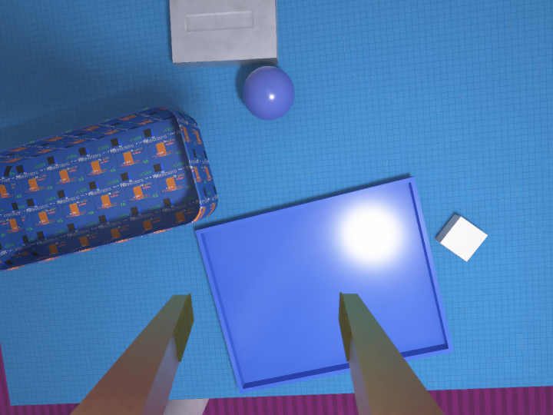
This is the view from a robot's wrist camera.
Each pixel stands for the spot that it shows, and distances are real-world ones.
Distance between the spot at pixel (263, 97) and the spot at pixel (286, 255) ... 21.7 cm
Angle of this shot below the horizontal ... 82°
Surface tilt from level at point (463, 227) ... 0°
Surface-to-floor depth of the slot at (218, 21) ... 0.7 cm
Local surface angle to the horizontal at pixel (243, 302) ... 0°
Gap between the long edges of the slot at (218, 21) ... 2.1 cm
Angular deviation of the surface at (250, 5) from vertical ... 90°
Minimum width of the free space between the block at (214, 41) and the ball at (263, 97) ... 1.2 cm
